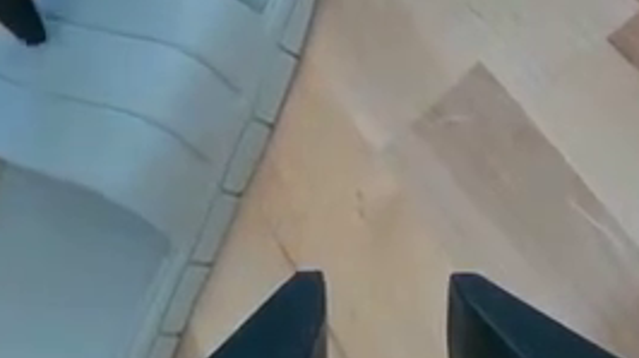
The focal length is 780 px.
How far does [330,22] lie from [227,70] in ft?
0.156

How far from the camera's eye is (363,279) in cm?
23.7

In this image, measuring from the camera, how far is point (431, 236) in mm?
229

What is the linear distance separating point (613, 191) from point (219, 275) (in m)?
0.127

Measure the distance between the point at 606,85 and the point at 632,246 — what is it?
0.148 ft

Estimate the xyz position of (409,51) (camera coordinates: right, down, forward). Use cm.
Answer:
(2.8, -4.0, 24.4)

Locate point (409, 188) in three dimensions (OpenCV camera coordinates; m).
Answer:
(0.027, 0.003, 0.235)

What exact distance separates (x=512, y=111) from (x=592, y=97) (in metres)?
0.022

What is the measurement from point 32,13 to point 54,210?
0.089 m

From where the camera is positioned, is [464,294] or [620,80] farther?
[620,80]

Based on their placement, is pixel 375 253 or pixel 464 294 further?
pixel 375 253

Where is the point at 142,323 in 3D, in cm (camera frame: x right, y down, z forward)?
(-5.7, 4.7, 25.5)

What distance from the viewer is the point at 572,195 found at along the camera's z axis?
21.2 centimetres

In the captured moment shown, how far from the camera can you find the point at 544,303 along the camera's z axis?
209mm

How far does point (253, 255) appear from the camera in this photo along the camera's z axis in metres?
0.256

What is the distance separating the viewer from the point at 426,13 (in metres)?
0.244

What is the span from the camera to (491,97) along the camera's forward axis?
9.03 inches

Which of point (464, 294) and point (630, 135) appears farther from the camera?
point (630, 135)

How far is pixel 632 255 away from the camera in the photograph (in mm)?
201

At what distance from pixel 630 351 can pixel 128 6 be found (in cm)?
16.6

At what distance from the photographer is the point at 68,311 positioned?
10.87 inches
